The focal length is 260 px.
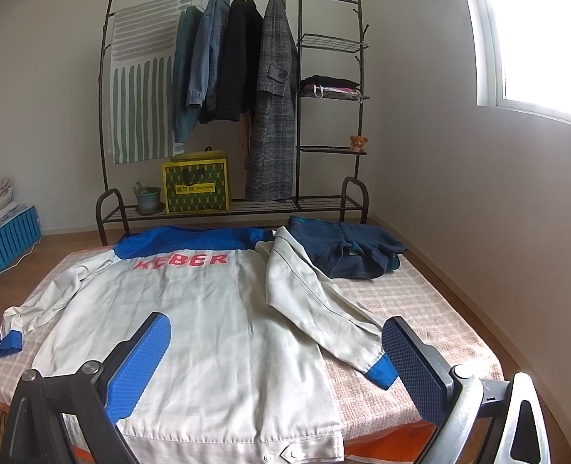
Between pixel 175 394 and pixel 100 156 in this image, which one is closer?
pixel 175 394

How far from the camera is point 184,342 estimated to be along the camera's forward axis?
39.0 centimetres

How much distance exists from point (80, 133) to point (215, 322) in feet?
5.404

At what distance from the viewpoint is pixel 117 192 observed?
1.214 meters

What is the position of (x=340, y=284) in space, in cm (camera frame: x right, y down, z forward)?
(13.4, 12.6, 59.4)

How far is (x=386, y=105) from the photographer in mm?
1487

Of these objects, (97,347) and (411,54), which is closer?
(97,347)

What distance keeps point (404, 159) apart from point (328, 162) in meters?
0.495

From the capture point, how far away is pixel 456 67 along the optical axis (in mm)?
835

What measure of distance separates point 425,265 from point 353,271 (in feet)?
3.156

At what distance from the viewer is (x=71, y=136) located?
46.32 inches

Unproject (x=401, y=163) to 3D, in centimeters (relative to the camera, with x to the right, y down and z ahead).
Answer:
(74.2, -44.2, 147.4)

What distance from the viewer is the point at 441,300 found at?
20.99 inches

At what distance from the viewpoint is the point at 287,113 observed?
109.0 centimetres

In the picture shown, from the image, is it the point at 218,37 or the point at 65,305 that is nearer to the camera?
the point at 65,305

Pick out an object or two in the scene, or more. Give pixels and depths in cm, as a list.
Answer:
- clothes rack [299,117]: 121.3 cm
- dark blue garment [350,249]: 63.7 cm

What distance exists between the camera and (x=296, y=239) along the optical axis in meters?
0.663

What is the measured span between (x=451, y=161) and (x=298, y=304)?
1110 mm
